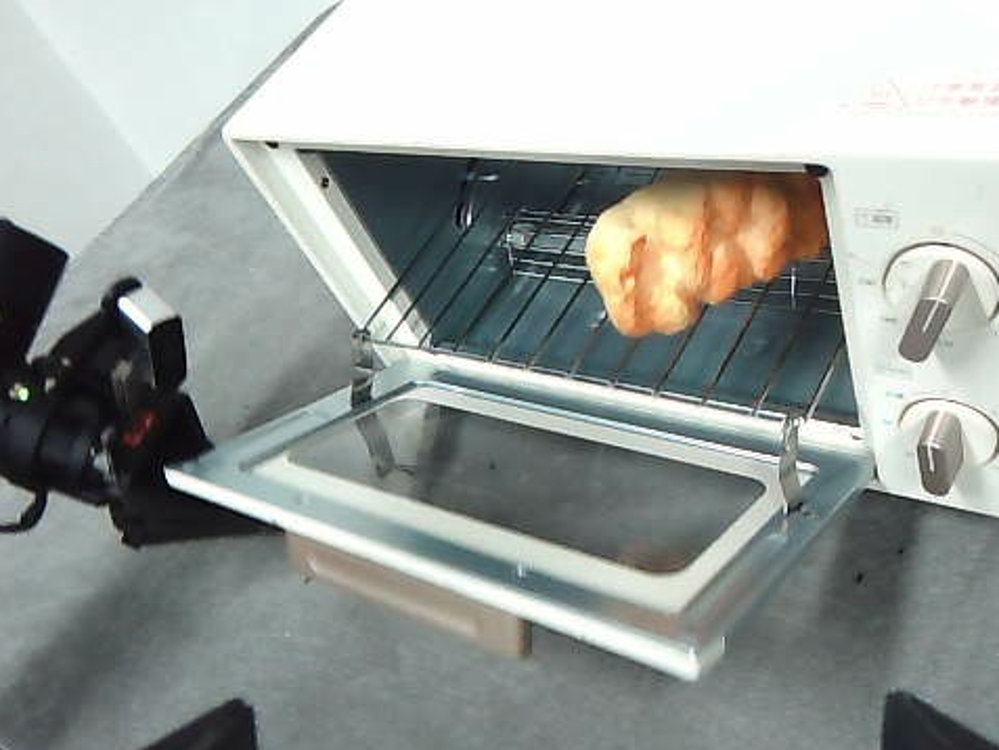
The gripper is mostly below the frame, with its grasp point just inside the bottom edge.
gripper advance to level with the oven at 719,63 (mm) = 258
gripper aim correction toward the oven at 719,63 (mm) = right by 52; up by 94
